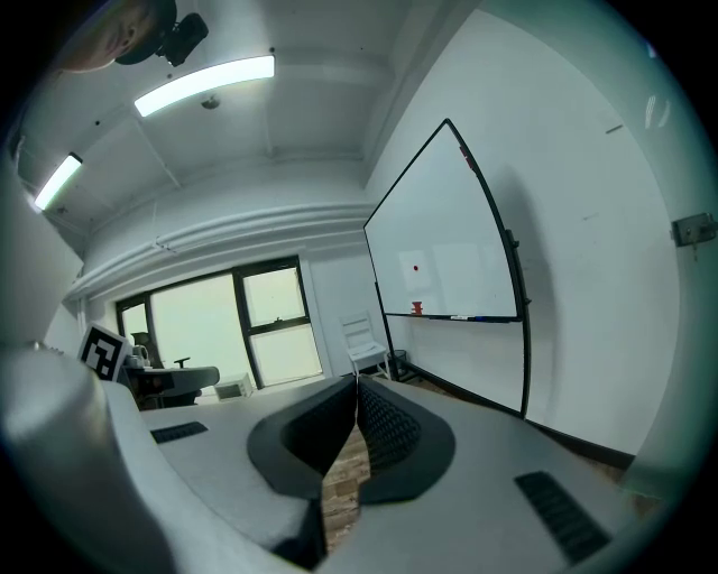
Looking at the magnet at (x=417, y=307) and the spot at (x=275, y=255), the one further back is the spot at (x=275, y=255).
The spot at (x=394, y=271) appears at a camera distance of 129 cm.
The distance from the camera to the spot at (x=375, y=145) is 190 cm.
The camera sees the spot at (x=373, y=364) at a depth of 215 cm.
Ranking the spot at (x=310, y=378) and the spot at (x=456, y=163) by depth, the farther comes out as the spot at (x=310, y=378).
